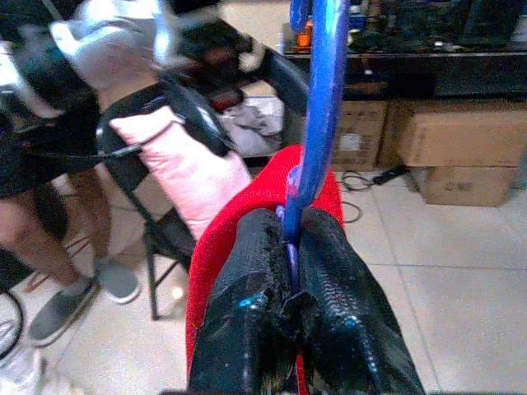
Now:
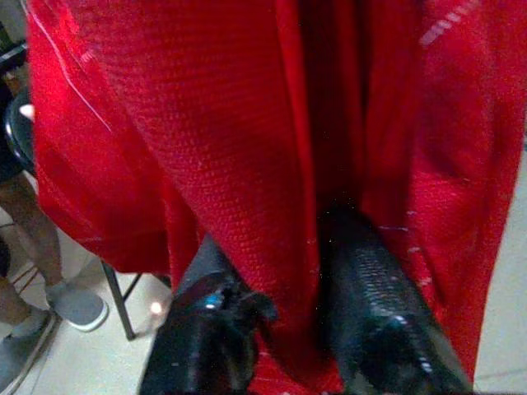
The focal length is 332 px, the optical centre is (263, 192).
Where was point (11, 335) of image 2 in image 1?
[60, 292]
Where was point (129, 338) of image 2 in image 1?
[154, 318]
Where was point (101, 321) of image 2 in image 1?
[133, 298]
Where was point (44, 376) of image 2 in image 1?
[80, 333]
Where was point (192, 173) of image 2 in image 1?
moved
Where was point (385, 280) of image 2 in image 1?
on the gripper
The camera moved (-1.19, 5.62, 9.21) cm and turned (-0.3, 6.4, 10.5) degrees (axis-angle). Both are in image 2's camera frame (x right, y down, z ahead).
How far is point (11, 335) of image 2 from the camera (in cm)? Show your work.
Same point in image 1: (60, 292)
Lens distortion: small
Without the rotation = (60, 292) rotated by (0.3, -6.4, -10.5) degrees = (30, 339)
Disparity in x = 30 - 11 = 19 px
Pixels from centre = 30 - 263 = -233 px
Depth = (focal length * move right - pixels from centre * move ahead) / disparity = (332 * (-1.19) - (-233) * 9.21) / 19 = (-395.08 - (-2145.93)) / 19 = 1750.85 / 19 = 92.1 cm
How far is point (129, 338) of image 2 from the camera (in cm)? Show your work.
Same point in image 1: (154, 318)
Lens distortion: small
Without the rotation = (154, 318) rotated by (0.3, -6.4, -10.5) degrees = (138, 343)
Disparity in x = 138 - 129 = 9 px, too small to triangulate
Depth ~ 91.2 cm
